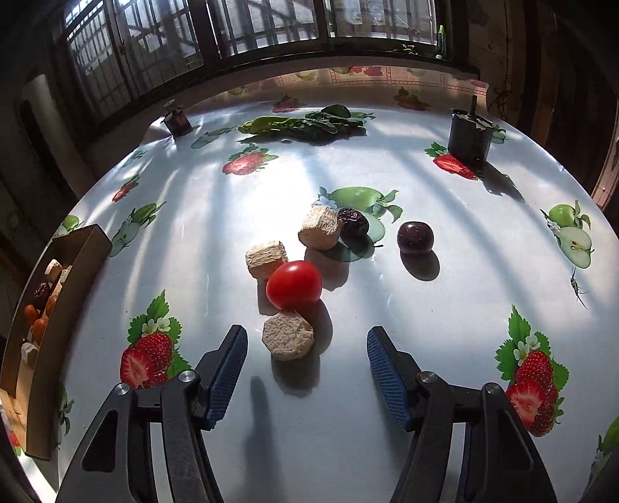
### Which has the lower depth value, the wrinkled date at (354, 221) or the tablecloth at (387, 445)?
tablecloth

### Work out how far the dark plum at (415, 237) is from the camera's viewpoint. Measure in centimeters.
14.4

### Which is at a greater distance from the camera, the small dark jar at (177, 121) or the dark container at (470, 136)?
small dark jar

